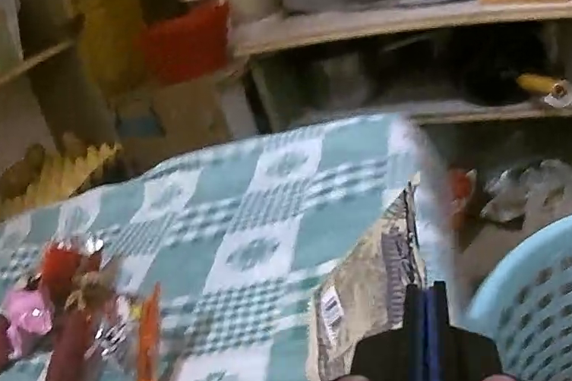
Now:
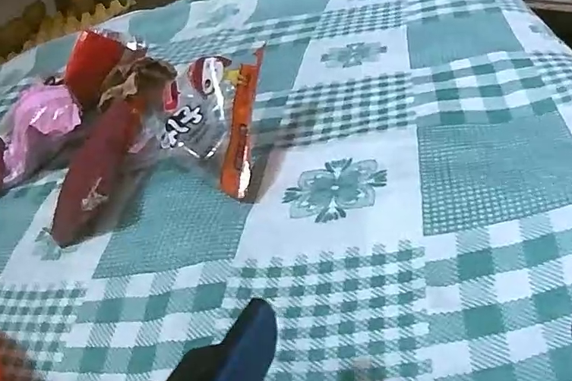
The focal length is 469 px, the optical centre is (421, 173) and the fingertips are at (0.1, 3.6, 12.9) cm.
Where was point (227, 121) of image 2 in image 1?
[136, 348]
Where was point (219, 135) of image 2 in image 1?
[133, 356]
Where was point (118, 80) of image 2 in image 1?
[77, 287]
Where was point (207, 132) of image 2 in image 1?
[126, 353]
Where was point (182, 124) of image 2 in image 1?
[112, 343]
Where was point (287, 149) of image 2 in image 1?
[187, 358]
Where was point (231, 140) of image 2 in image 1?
[140, 362]
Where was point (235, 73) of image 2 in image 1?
[139, 309]
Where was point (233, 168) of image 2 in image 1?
out of view
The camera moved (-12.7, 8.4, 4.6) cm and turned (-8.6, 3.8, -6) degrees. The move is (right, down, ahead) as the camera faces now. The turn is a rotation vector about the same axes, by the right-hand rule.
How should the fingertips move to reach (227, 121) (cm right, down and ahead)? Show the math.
Same point in image 1: (136, 348)
Lens distortion: too large to triangulate
Depth by eye: about 21.9 cm
Right of the camera: about -9.7 cm
Down from the camera: about -2.6 cm
Offset = (right, down, depth) - fingertips = (-9.7, -2.6, 21.9) - (0.1, 3.6, 12.9) = (-9.8, -6.2, 9.0) cm
Would closing now pinch that exact spot? no
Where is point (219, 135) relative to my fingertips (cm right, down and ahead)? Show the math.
Same point in image 1: (133, 356)
Lens distortion: too large to triangulate
Depth by eye: about 21.7 cm
Right of the camera: about -10.0 cm
Down from the camera: about -1.9 cm
Offset = (right, down, depth) - fingertips = (-10.0, -1.9, 21.7) - (0.1, 3.6, 12.9) = (-10.1, -5.5, 8.8) cm
Would closing now pinch that exact spot? no
